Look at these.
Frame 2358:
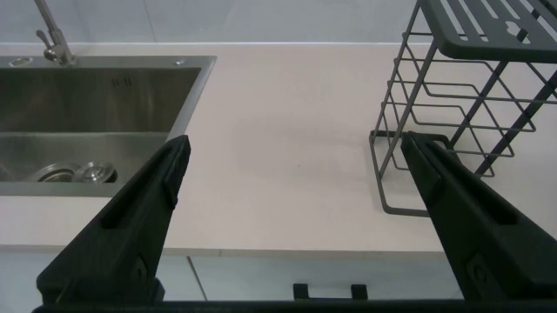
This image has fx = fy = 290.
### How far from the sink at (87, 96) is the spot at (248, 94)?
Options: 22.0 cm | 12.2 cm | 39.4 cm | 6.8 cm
39.4 cm

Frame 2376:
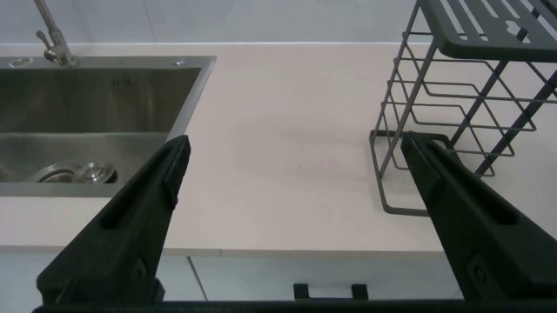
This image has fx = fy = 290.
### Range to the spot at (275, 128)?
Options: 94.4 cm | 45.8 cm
45.8 cm

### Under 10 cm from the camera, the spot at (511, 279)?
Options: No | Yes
Yes

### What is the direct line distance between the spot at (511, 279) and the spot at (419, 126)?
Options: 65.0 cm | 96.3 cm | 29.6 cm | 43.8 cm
43.8 cm

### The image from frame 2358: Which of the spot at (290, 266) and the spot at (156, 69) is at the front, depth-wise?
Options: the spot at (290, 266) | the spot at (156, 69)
the spot at (290, 266)

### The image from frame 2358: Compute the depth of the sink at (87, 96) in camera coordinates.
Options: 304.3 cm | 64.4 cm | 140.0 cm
64.4 cm

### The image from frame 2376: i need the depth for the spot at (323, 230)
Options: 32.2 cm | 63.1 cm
32.2 cm

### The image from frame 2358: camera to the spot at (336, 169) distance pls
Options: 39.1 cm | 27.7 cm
39.1 cm

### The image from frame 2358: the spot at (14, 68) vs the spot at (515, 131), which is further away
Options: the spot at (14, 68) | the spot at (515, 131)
the spot at (14, 68)

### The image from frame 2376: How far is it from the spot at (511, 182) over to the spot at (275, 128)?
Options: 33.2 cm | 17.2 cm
33.2 cm

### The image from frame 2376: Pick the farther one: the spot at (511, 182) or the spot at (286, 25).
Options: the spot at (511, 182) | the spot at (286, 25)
the spot at (286, 25)

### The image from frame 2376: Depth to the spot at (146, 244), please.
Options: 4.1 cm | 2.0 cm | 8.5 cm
8.5 cm

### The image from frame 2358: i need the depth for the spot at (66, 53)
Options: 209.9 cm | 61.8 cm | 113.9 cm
61.8 cm

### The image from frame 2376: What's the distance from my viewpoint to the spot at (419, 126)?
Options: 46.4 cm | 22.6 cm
46.4 cm

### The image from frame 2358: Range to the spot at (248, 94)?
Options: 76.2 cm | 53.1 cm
53.1 cm

